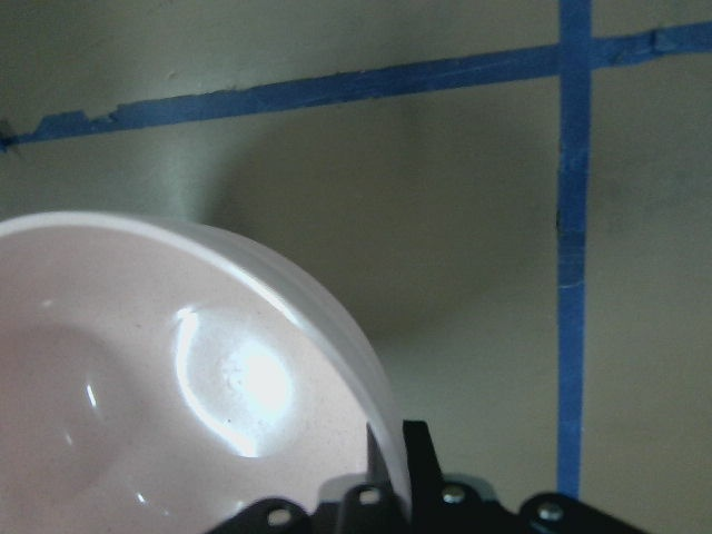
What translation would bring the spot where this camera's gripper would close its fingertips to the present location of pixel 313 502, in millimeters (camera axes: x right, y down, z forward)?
(-30, 33, 41)

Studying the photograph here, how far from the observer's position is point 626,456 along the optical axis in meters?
0.224

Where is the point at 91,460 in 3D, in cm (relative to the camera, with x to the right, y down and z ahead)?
(-10.7, 7.7, 20.2)

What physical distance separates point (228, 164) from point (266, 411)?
103 millimetres

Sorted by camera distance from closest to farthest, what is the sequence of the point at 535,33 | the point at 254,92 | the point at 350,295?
the point at 535,33 → the point at 254,92 → the point at 350,295

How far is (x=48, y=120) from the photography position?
0.212 metres

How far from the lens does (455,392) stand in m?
0.227

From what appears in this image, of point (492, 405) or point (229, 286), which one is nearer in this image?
point (229, 286)

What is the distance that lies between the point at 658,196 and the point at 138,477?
22.6 cm

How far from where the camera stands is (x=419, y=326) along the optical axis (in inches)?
8.56

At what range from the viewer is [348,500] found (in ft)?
0.370

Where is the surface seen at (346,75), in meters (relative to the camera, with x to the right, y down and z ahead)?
(-0.006, -0.067, 0.183)

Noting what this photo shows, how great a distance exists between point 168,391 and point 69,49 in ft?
0.464

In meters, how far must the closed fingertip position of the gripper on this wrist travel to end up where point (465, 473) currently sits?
0.101

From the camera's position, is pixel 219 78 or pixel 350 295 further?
pixel 350 295

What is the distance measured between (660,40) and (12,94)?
0.795 feet

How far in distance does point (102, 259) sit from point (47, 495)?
0.299 ft

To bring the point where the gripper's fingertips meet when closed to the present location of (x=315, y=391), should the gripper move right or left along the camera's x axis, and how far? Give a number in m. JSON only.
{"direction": "left", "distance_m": 0.030}

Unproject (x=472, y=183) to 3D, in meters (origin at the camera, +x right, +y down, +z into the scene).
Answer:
(0.040, -0.030, 0.190)

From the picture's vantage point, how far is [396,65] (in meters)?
0.179

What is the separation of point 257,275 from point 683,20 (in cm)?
15.2

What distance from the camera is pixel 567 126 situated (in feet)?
0.578

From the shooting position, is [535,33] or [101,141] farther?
[101,141]

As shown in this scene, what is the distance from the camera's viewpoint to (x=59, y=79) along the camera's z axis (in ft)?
0.669

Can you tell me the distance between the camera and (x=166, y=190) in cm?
21.5

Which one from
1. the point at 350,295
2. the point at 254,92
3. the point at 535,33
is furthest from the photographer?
the point at 350,295

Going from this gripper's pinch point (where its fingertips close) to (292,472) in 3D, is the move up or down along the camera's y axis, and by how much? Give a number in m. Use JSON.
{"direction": "down", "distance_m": 0.025}
